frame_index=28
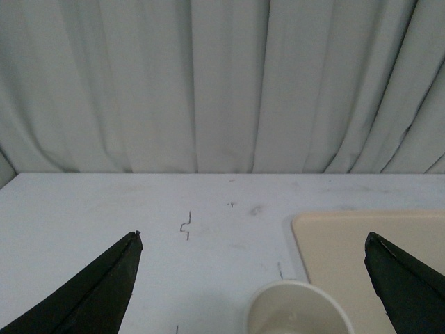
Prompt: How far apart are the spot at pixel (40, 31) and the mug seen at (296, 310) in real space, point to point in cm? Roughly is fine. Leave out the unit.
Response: 54

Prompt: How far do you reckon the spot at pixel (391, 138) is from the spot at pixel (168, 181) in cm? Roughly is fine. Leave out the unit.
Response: 46

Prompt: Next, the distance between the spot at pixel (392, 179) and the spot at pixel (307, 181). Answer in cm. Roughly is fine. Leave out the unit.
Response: 19

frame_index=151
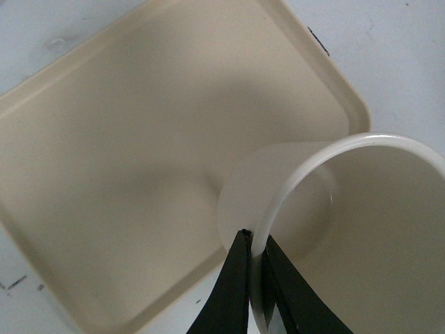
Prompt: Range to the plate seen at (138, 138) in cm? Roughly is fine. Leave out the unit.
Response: 23

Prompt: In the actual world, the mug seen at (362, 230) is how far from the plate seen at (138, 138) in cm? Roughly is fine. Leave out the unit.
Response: 18

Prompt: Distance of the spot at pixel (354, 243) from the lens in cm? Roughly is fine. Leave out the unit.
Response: 15

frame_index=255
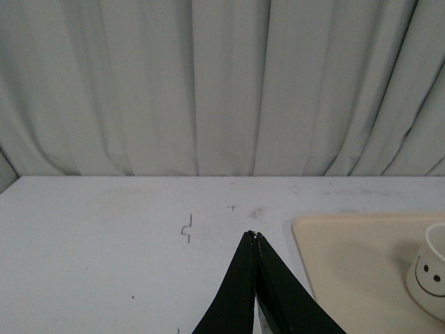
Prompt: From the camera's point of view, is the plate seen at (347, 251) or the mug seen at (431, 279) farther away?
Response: plate

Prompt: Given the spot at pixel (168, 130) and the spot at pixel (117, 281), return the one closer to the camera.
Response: spot at pixel (117, 281)

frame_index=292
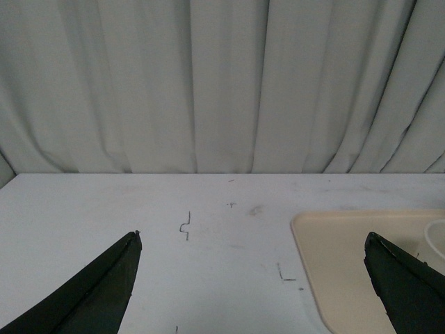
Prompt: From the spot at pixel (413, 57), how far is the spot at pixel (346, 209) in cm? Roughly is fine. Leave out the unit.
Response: 28

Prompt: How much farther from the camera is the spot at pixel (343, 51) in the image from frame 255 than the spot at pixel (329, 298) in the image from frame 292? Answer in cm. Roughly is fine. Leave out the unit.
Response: 11

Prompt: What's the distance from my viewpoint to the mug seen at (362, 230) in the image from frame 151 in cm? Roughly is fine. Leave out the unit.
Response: 15

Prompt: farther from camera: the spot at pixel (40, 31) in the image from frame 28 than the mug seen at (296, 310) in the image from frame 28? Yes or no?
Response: yes

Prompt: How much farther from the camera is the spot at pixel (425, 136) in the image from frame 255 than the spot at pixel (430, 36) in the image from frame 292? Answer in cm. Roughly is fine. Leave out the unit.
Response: 11

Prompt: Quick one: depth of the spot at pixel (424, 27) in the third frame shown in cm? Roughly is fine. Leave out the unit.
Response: 43

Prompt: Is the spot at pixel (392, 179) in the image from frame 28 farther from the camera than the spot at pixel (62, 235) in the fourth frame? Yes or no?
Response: yes

